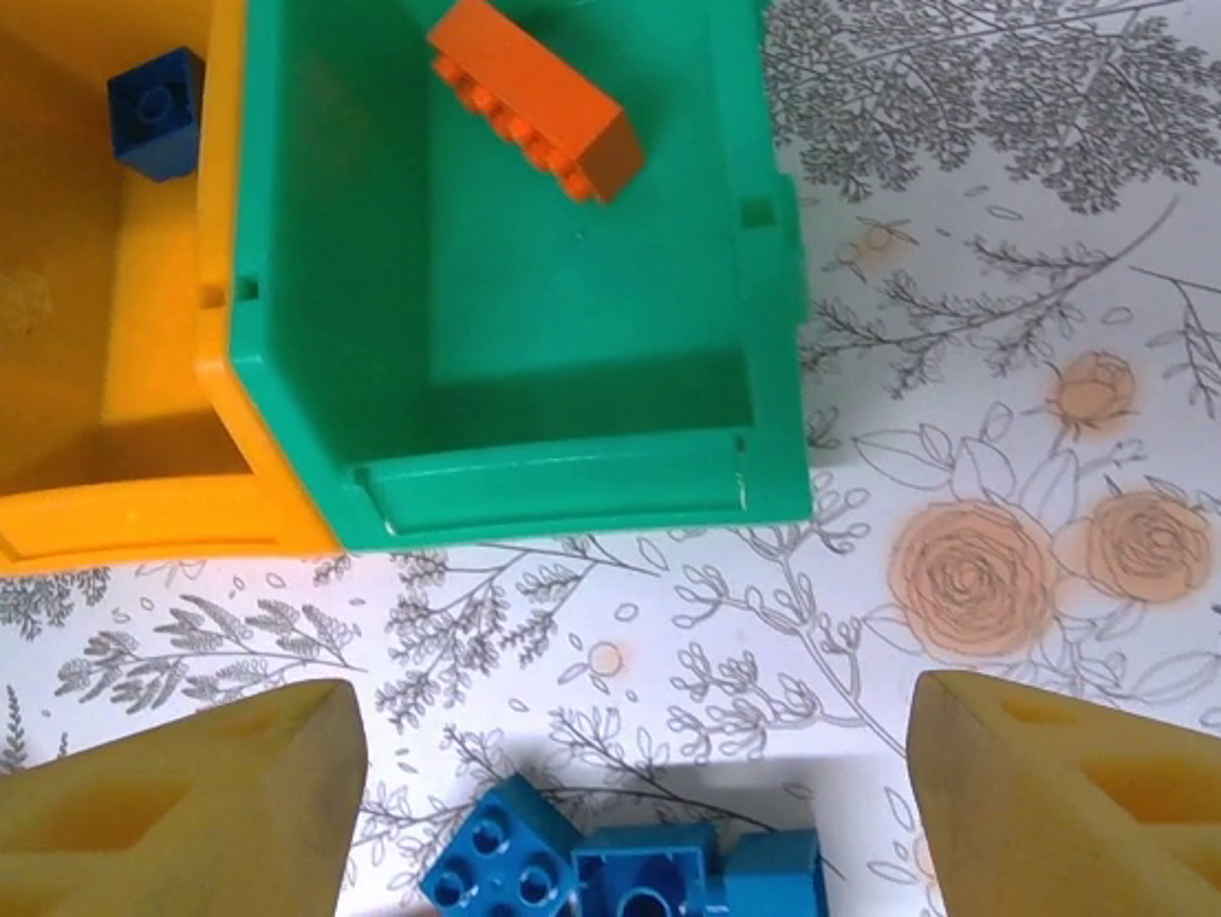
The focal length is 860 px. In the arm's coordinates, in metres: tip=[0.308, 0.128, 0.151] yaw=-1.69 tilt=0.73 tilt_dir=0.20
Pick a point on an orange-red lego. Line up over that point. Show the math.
Orange-red lego: pixel (538, 102)
Where the gripper would land: (775, 648)
Gap right in the picture ≈ -0.051 m
Gap up in the picture ≈ 0.143 m
Picture right, in the arm's axes = (cos(yaw), sin(yaw)) = (cos(-1.69), sin(-1.69)) = (-0.119, -0.993)
Picture up, in the arm's axes = (-sin(yaw), cos(yaw)) = (0.993, -0.119)
Move = gap right × picture right + gap up × picture up = -0.051 × (-0.119, -0.993) + 0.143 × (0.993, -0.119) = (0.148, 0.034) m
Target = tip + move = (0.308, 0.128) + (0.148, 0.034) = (0.456, 0.162) m
Length of the move = √(0.148² + 0.034²) = 0.152 m
Lined up already (within 0.02 m)? 0.152 ≥ 0.02, so no
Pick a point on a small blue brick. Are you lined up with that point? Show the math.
Small blue brick: pixel (157, 100)
Where the gripper would land: (775, 648)
Gap right in the picture ≈ -0.189 m
Gap up in the picture ≈ 0.175 m
Picture right, in the arm's axes = (cos(yaw), sin(yaw)) = (cos(-1.69), sin(-1.69)) = (-0.119, -0.993)
Picture up, in the arm's axes = (-sin(yaw), cos(yaw)) = (0.993, -0.119)
Move = gap right × picture right + gap up × picture up = -0.189 × (-0.119, -0.993) + 0.175 × (0.993, -0.119) = (0.196, 0.167) m
Target = tip + move = (0.308, 0.128) + (0.196, 0.167) = (0.504, 0.295) m
Length of the move = √(0.196² + 0.167²) = 0.257 m
Lined up (within 0.02 m)? 0.257 ≥ 0.02, so no
